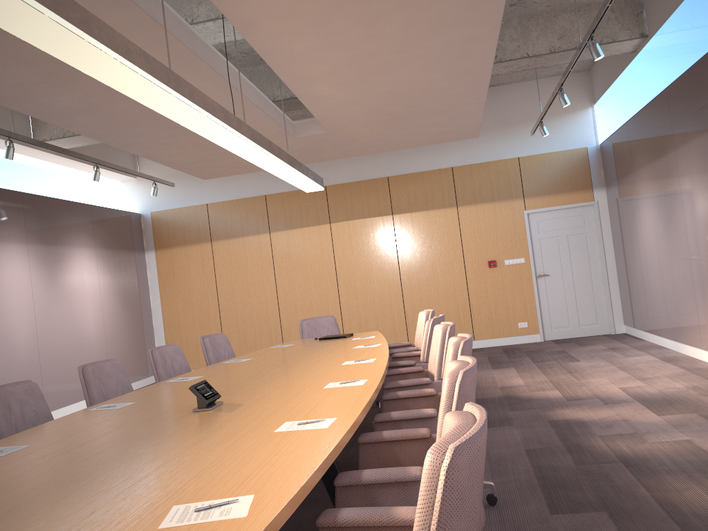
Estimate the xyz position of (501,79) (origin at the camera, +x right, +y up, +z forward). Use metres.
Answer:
(2.36, 2.97, 9.78)

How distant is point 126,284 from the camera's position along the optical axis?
10.3m

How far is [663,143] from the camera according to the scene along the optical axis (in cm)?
709

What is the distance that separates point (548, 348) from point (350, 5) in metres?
6.59

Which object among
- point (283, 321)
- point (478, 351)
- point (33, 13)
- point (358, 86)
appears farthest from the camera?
point (283, 321)

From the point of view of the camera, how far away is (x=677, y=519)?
9.69 feet

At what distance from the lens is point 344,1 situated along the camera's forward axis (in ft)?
12.7

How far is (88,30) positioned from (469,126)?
587 cm

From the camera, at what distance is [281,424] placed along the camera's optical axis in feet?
8.71

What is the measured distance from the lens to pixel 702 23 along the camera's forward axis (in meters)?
5.70

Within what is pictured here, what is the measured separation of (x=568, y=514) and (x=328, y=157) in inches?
246

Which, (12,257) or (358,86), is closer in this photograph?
(358,86)

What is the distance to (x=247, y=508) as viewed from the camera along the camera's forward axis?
5.43ft

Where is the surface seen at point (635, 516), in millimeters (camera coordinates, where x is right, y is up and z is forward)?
(1394, -1247, 3041)

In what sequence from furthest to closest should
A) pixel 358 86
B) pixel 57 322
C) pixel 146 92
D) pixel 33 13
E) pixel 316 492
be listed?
pixel 57 322 → pixel 358 86 → pixel 316 492 → pixel 146 92 → pixel 33 13

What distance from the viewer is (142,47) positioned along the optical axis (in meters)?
4.19

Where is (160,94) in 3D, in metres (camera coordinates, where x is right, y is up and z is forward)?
(-0.99, 0.87, 3.13)

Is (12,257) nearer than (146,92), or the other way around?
(146,92)

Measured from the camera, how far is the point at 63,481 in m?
2.17

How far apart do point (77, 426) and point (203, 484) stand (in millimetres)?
1611

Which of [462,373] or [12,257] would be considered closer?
[462,373]

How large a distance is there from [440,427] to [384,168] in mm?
8449

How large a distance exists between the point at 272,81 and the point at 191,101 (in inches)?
185
